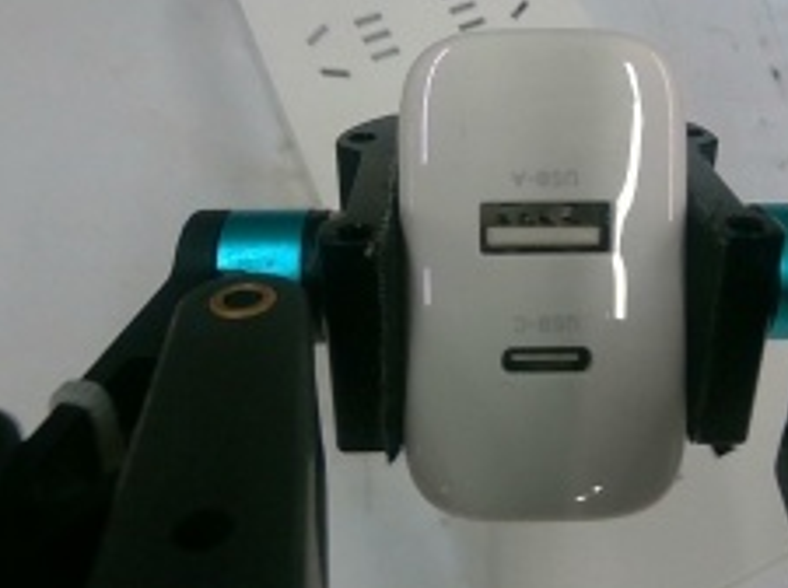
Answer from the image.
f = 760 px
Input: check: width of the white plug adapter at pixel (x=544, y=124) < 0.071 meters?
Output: yes
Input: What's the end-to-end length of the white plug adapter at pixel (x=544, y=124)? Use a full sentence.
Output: The length of the white plug adapter at pixel (x=544, y=124) is about 0.058 meters.
